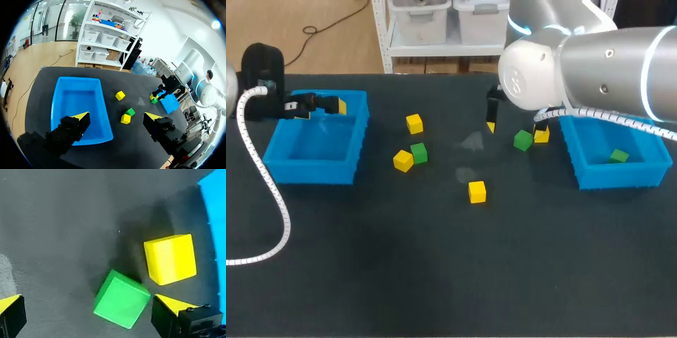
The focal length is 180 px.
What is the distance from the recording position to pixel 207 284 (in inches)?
5.71

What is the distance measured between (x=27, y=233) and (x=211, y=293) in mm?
173

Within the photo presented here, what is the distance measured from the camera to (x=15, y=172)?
0.130 m

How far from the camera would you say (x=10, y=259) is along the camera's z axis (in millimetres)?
135

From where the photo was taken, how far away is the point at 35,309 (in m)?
0.139

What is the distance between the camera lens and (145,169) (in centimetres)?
13.6

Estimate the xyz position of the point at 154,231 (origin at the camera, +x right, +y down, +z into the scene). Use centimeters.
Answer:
(3.4, -1.7, 14.0)

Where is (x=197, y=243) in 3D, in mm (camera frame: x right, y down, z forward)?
(73, -7, 142)

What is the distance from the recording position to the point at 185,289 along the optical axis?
144mm

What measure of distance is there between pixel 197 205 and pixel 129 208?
62 millimetres

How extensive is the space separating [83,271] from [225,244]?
0.383 ft

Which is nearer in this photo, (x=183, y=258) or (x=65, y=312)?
(x=183, y=258)

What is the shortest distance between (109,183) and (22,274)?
106mm

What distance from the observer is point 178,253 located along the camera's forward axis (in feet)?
0.365

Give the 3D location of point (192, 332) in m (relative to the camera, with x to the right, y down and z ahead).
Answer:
(0.036, 0.036, 0.068)

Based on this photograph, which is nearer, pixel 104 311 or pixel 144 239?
pixel 104 311

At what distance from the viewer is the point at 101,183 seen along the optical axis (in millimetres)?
135

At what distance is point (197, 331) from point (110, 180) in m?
0.123

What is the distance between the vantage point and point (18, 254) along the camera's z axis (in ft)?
0.444

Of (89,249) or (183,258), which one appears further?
(89,249)

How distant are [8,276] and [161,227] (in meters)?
0.137
